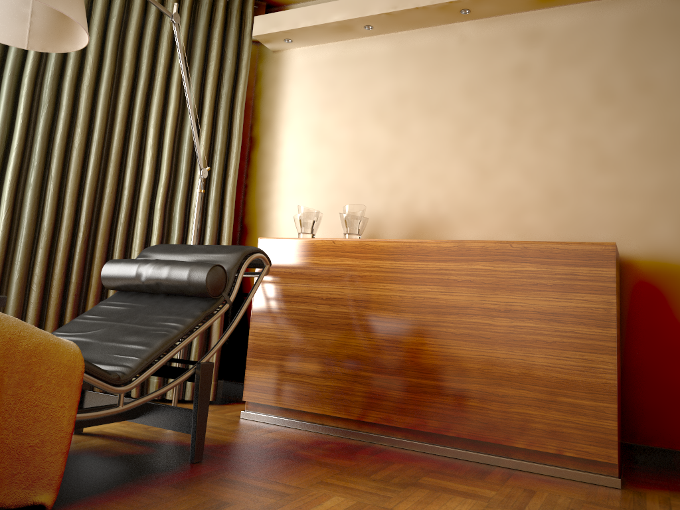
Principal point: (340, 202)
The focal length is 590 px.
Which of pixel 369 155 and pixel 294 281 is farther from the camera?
pixel 369 155

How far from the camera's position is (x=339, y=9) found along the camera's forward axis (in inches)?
131

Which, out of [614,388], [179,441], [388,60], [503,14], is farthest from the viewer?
[388,60]

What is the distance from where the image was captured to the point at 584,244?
2.32 meters

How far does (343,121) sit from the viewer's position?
3.46 meters

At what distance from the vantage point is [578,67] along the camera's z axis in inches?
114

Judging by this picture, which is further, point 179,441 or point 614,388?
point 179,441

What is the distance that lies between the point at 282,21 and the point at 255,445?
92.9 inches

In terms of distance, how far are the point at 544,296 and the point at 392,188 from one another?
112 cm

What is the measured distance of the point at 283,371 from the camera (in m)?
2.82

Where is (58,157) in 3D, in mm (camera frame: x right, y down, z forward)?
(-1516, -243, 3161)

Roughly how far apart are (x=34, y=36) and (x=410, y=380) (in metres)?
2.01

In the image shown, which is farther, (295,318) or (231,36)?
(231,36)

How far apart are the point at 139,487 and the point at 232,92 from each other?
7.80 ft

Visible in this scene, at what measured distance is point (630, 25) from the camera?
2829 millimetres

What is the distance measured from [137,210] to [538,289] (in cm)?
219

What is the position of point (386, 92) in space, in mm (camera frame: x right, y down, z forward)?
(268, -628, 3363)

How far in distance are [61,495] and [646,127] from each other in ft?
8.87

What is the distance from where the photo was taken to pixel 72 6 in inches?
74.1

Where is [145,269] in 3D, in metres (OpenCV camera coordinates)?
(-0.77, 0.27, 2.32)

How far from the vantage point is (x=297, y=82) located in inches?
144

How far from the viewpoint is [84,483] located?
174 cm

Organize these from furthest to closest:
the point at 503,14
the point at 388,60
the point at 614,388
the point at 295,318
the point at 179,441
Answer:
the point at 388,60
the point at 503,14
the point at 295,318
the point at 179,441
the point at 614,388
